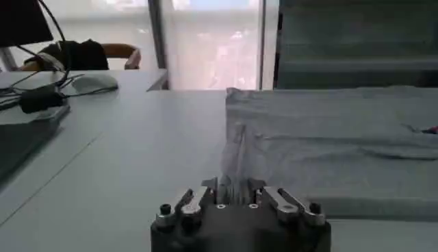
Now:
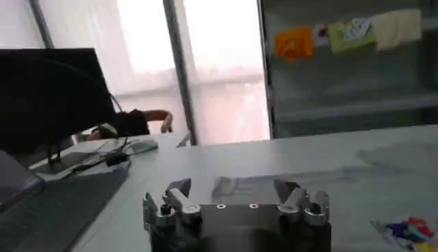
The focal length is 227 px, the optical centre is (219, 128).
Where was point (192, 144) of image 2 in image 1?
[164, 91]
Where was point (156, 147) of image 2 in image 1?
[115, 88]
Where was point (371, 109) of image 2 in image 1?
[392, 66]
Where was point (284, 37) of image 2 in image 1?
out of view
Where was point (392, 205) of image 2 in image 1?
out of view
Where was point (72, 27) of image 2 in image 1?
out of view
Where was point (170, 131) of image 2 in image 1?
[137, 72]
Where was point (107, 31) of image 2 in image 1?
out of view
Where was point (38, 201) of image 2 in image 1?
out of view
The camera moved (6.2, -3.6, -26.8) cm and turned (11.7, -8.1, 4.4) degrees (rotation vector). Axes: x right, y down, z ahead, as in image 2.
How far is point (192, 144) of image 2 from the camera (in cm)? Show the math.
Match in image 1: (164, 91)
Lens distortion: small
With the camera's turn undone = (164, 91) rotated by (-11.7, 8.1, -4.4) degrees = (197, 141)
Disparity in x = 197 - 192 = 5 px, too small to triangulate
Depth ~ 206.1 cm
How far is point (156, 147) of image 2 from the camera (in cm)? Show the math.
Match in image 1: (115, 88)
Lens distortion: small
With the camera's turn undone = (115, 88) rotated by (-11.7, 8.1, -4.4) degrees = (152, 142)
Disparity in y = 142 - 147 = -5 px, too small to triangulate
Depth ~ 84.1 cm
